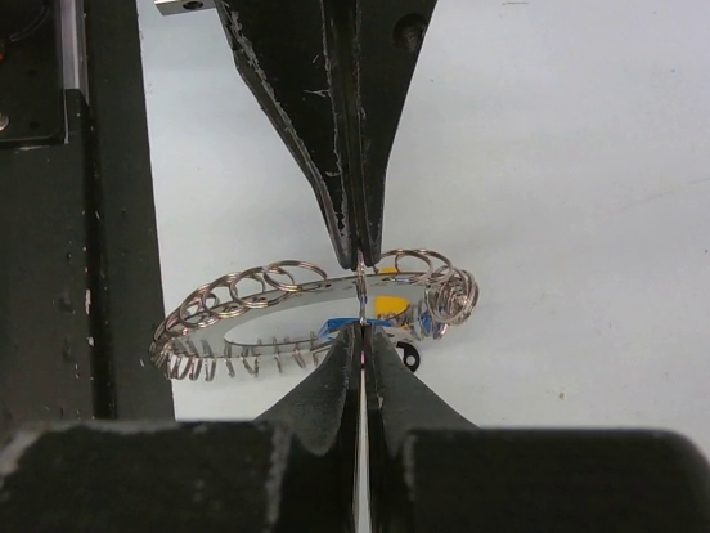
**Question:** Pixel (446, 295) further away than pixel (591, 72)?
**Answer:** No

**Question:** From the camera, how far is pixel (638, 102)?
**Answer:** 430 millimeters

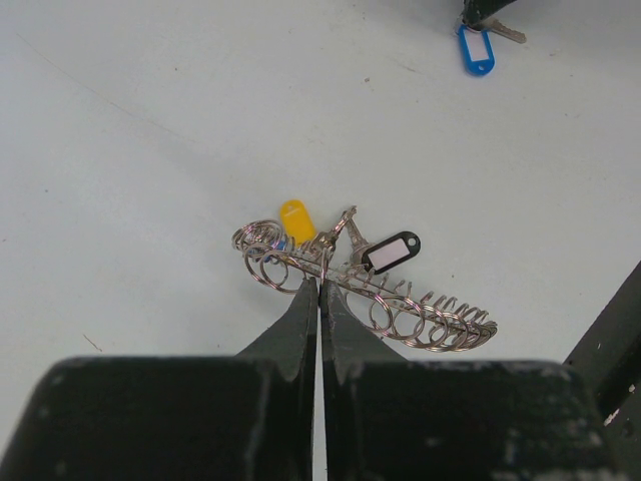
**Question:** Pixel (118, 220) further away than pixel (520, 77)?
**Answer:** Yes

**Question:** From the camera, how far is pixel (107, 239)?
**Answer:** 357 millimeters

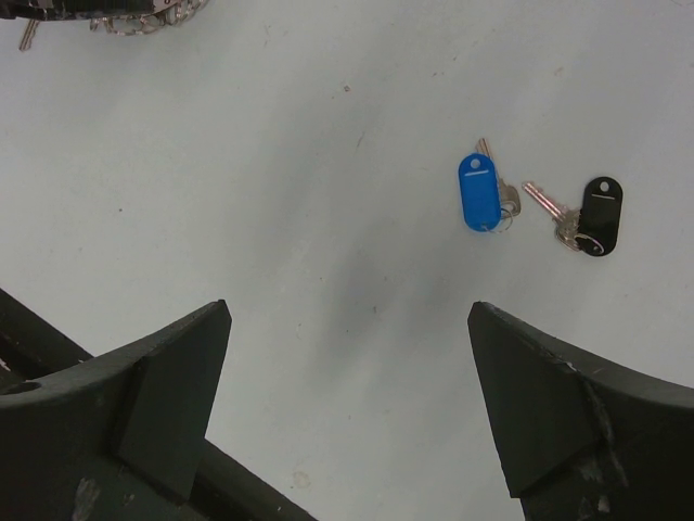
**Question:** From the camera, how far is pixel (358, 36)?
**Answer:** 276 millimeters

